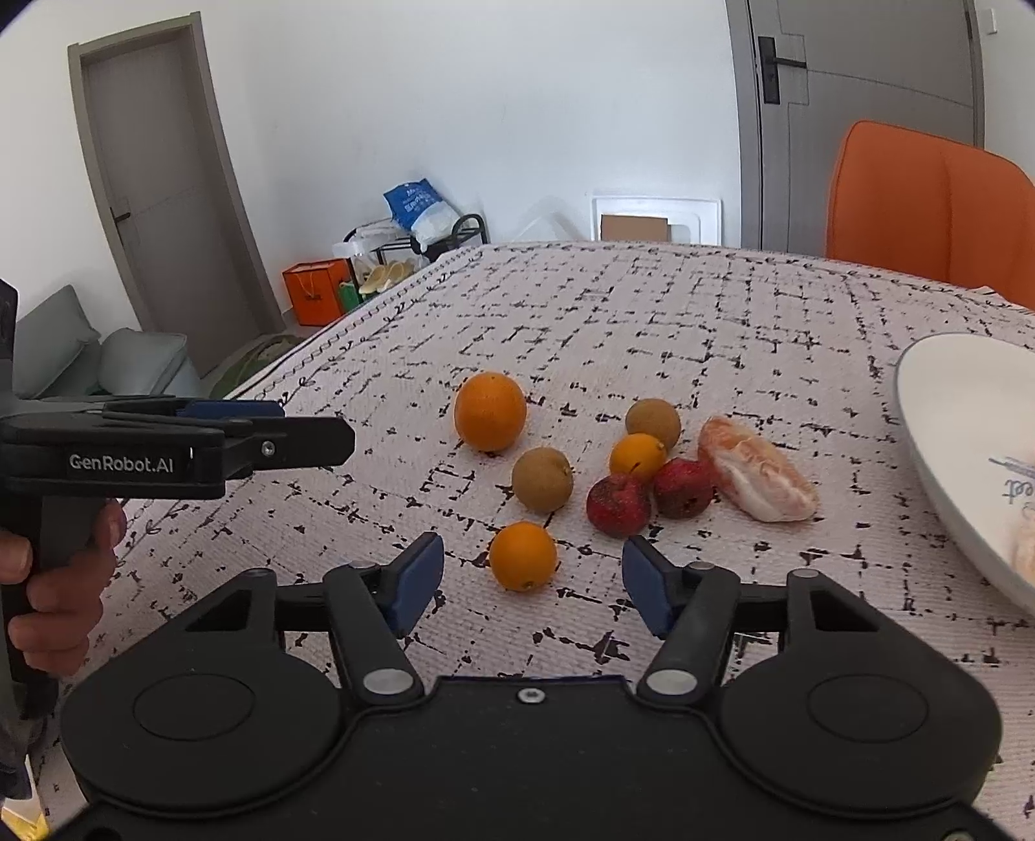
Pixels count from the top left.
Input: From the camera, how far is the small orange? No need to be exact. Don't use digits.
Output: one hundred sixty-two millimetres
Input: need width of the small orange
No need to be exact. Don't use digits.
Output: twenty-four millimetres
